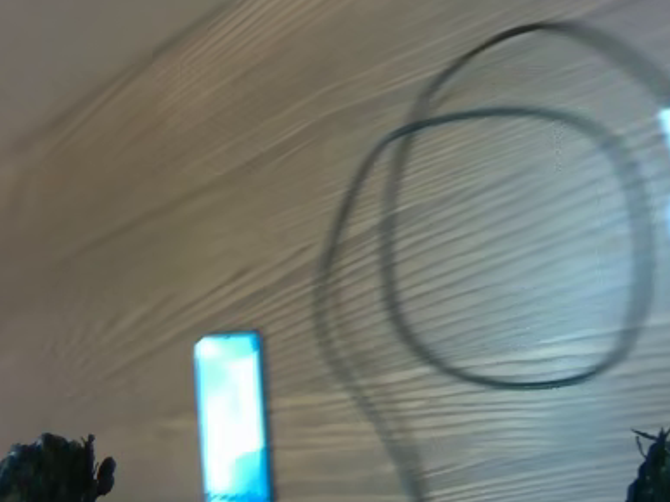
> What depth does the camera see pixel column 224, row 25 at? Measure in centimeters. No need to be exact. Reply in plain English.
The depth of pixel column 224, row 25 is 56 cm.
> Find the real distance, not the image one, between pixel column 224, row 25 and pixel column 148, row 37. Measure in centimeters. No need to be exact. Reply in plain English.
The vector from pixel column 224, row 25 to pixel column 148, row 37 has a length of 9 cm.
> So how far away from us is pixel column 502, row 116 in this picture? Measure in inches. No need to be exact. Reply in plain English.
Measured from the camera, pixel column 502, row 116 is 16 in away.
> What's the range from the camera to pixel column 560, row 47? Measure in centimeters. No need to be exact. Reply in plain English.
Pixel column 560, row 47 appears at a camera distance of 38 cm.
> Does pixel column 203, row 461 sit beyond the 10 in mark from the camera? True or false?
True
